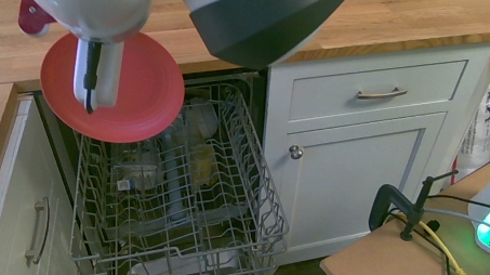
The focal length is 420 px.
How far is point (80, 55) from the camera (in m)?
0.381
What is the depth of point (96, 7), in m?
0.251
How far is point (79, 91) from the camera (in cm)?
38.7
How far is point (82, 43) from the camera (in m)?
0.382
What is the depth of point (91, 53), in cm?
36.6
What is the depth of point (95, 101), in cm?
40.5
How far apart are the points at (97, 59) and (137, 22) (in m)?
0.053
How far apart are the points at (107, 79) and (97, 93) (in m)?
0.016
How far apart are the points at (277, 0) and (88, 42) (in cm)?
18.6
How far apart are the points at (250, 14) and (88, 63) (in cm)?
17.0
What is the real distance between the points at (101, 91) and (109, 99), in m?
0.025
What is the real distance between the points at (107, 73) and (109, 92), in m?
0.022
